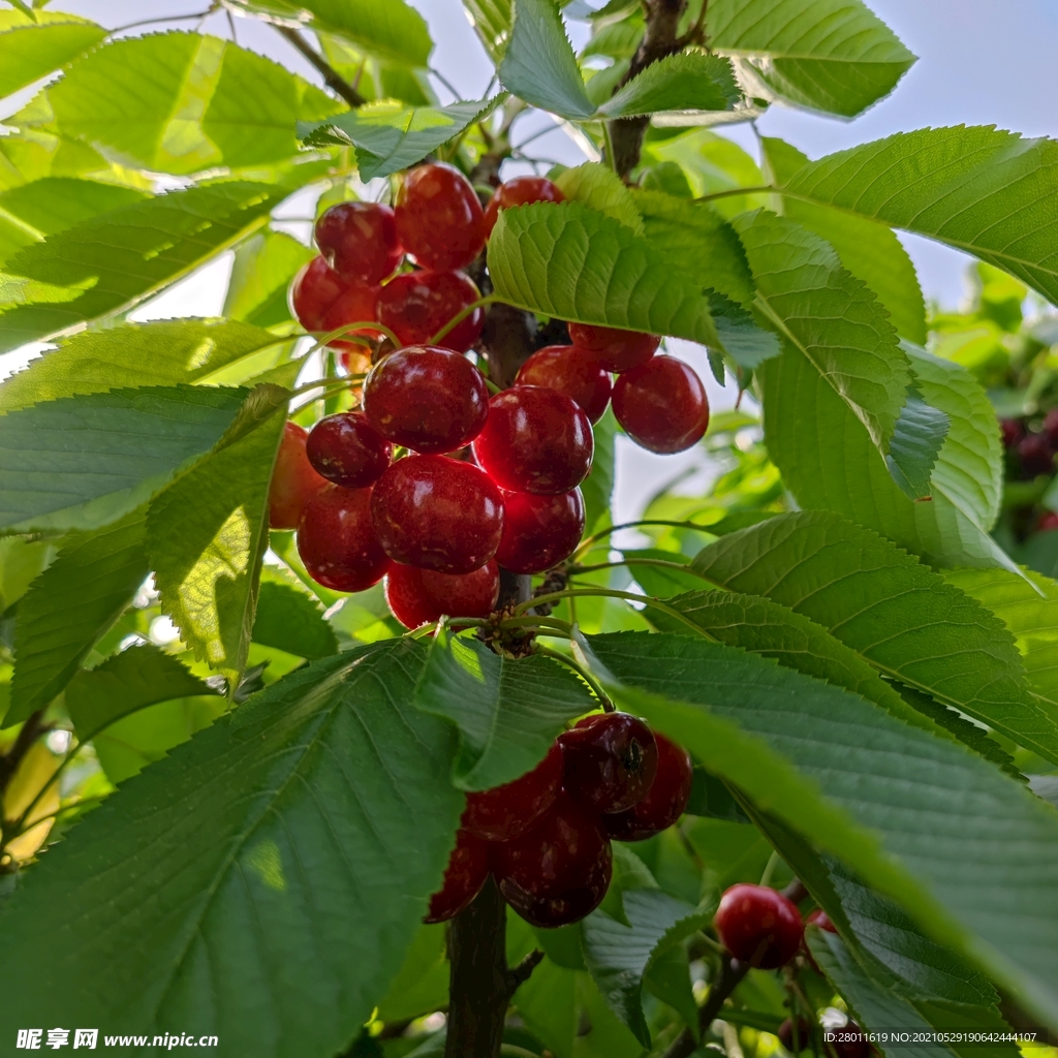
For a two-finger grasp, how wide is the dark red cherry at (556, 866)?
Looks like 0.024 m.
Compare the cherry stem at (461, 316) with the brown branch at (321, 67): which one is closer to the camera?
The cherry stem is the nearer one.
